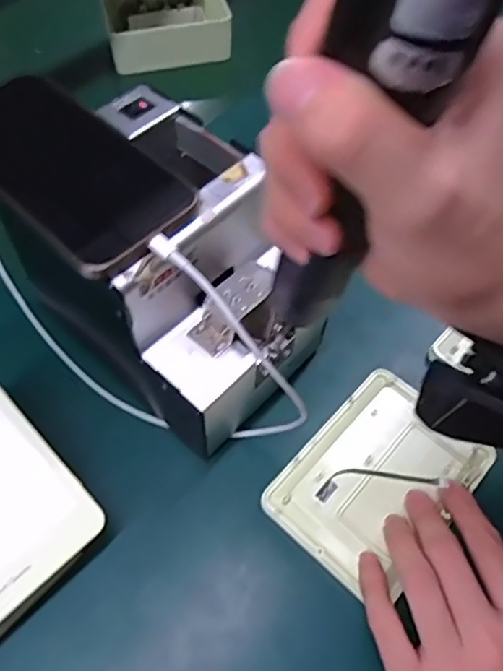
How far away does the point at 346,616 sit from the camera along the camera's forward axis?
0.333 metres

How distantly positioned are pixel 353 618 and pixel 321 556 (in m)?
0.038

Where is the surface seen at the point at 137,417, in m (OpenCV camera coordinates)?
(-0.081, 0.059, 0.398)

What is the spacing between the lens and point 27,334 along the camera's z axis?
43.4cm

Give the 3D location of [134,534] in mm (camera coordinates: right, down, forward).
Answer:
(-75, 126, 355)

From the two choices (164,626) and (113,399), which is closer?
(164,626)

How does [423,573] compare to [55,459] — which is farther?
[55,459]

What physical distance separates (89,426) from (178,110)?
22.6cm

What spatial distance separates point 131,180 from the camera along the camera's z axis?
39.2 cm

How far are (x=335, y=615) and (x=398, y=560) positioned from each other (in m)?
0.055

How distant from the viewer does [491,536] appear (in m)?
0.321

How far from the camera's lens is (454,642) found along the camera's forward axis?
29.2cm

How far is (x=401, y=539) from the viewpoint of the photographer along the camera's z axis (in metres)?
0.326

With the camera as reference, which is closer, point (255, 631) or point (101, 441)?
point (255, 631)

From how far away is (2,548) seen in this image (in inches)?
12.38

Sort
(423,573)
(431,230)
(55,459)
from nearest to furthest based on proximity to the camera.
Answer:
(431,230) < (423,573) < (55,459)

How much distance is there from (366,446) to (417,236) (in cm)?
22.5

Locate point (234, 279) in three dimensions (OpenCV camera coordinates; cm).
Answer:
(-1.0, -3.4, 33.8)

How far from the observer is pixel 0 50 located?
2.570 feet

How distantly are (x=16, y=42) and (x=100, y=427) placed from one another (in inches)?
27.86

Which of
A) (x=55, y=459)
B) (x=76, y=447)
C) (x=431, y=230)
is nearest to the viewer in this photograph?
(x=431, y=230)

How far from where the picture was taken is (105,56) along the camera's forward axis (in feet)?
2.089

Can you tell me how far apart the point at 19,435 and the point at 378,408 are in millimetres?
235
